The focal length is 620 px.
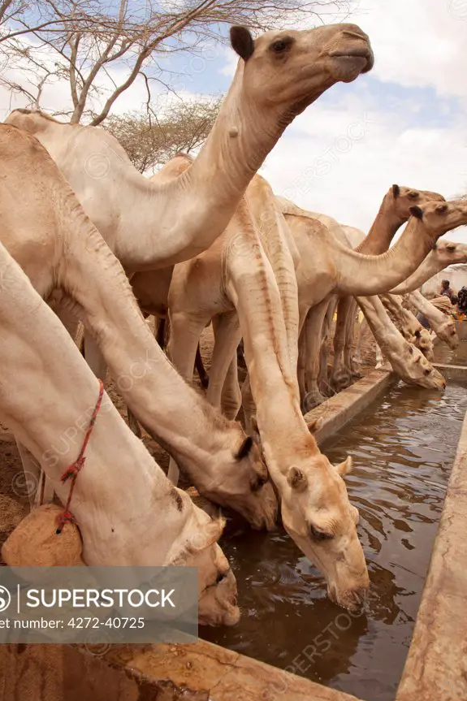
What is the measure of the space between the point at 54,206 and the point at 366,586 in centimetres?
270

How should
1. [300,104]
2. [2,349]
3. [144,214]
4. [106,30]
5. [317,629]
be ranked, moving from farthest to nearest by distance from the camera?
1. [106,30]
2. [144,214]
3. [300,104]
4. [317,629]
5. [2,349]

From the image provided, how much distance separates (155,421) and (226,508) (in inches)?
34.5

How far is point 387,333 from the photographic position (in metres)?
10.1

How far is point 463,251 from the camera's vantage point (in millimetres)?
10140

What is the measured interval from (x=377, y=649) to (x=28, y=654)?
176 centimetres

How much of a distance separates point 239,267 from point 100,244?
1.26m

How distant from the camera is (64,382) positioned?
2.12 metres

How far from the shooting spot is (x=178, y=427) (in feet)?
11.3

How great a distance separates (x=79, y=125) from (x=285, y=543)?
3.79 metres

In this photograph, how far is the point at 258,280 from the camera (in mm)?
4228

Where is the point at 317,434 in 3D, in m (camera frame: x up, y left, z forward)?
(-0.83, -0.82, 6.09)

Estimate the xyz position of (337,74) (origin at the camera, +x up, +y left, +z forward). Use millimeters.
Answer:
(1604, -604, 3588)

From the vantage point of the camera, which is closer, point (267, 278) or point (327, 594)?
point (327, 594)

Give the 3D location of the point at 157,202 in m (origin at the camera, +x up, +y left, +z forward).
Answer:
(1.11, 0.57, 4.65)

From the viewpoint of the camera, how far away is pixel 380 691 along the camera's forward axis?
111 inches

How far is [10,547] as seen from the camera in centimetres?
213

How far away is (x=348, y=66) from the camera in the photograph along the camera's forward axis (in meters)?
3.54

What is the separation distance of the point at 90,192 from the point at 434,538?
360 cm

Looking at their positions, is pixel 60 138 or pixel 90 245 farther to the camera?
pixel 60 138

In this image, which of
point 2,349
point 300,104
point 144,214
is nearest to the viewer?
point 2,349

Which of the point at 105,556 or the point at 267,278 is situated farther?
the point at 267,278

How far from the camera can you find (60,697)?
2.19 meters
